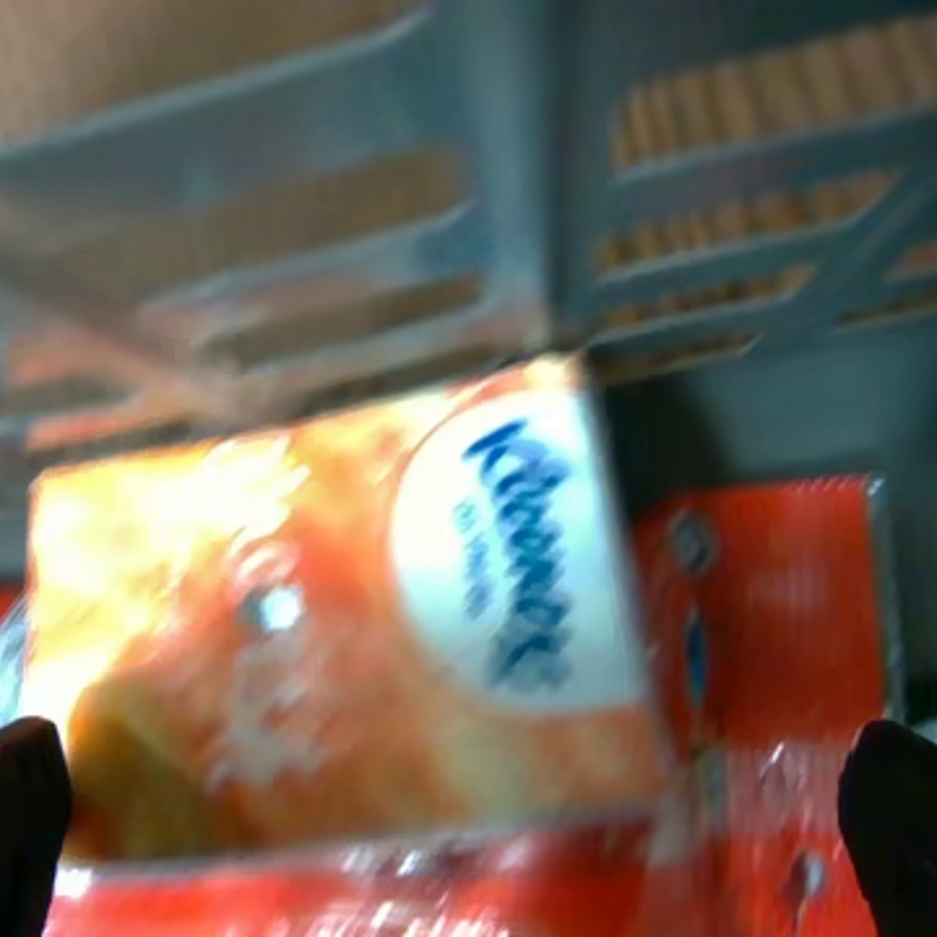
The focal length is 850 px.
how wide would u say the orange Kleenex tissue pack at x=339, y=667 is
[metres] Roughly 0.046 meters.
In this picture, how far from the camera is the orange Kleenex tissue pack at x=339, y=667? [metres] Depth: 0.091 meters.
